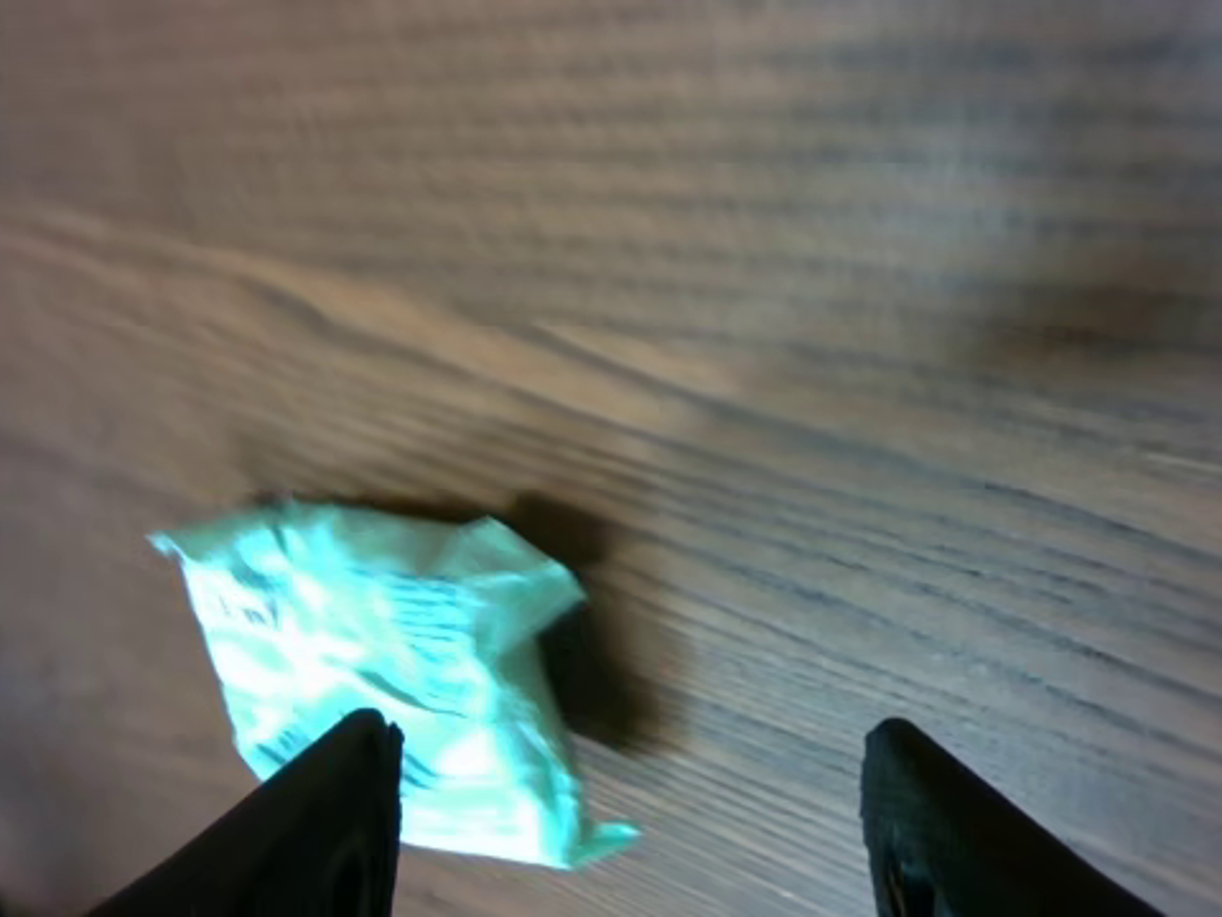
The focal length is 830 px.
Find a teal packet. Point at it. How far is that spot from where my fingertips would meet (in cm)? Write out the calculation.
Where the fingertips would meet: pixel (650, 758), depth: about 9.5 cm
Teal packet: pixel (367, 610), depth: about 15.8 cm
Forward = object depth - fingertip depth = 15.8 - 9.5 = 6.3 cm
Right of the fingertips: about -5.4 cm
Down from the fingertips: about -0.5 cm
Straight-line distance = sqrt(forward^2 + right^2 + down^2) = sqrt(6.3^2 + (-5.4)^2 + (-0.5)^2) = 8.3 cm
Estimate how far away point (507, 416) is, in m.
0.17
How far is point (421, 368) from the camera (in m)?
0.17
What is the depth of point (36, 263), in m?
0.21
